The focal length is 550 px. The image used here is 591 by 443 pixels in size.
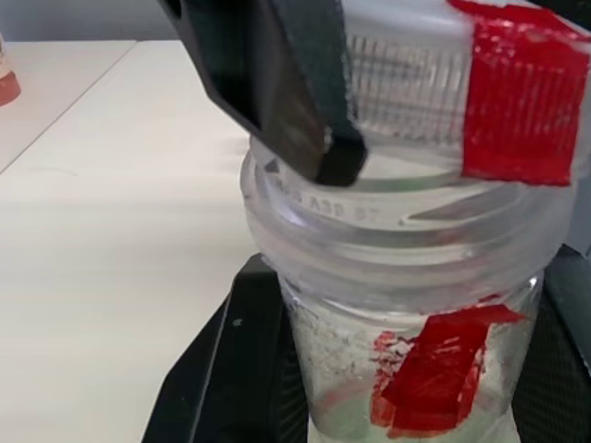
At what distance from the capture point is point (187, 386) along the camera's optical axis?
6.3cm

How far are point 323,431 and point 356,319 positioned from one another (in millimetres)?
23

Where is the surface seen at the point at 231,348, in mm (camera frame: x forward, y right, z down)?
(65, -7, 14)

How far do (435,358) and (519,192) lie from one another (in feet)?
0.067

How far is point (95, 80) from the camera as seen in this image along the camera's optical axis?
565 millimetres

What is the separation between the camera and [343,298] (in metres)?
0.060

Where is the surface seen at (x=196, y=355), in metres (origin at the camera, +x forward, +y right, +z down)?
(0.066, -0.011, 0.015)

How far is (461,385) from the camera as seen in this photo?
6.4 cm

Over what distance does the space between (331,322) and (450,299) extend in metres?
0.013

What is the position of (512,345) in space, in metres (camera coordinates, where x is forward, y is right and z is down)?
(0.064, 0.025, 0.015)

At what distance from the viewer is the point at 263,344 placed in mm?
64

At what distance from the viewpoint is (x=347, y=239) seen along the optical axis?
5.8cm

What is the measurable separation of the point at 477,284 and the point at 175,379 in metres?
0.035

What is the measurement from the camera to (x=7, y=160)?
44.9 centimetres

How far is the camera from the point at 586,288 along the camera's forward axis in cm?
6.6

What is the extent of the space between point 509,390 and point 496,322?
0.015m

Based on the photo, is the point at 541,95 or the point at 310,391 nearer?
the point at 541,95

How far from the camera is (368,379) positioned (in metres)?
0.064
